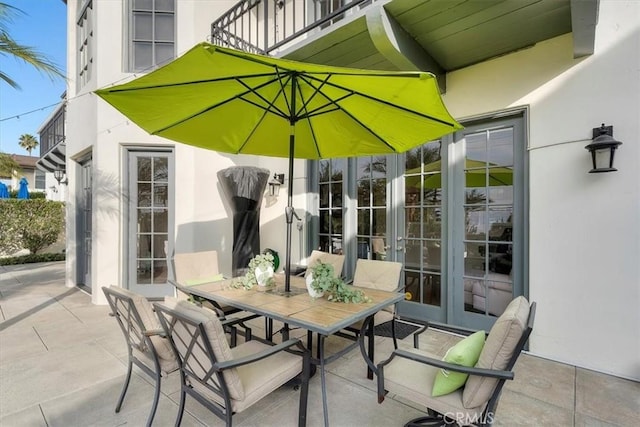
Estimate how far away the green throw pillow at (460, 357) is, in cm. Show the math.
Edges: (477, 331), (440, 396)
Real size ≈ 41.5 cm
Size in the image = sqrt((477 - 440)^2 + (396 - 331)^2) = 75 px
Focal length ≈ 310 px
Depth = focal length * real size / size in the image = 310 * 41.5 / 75 = 171.5 cm
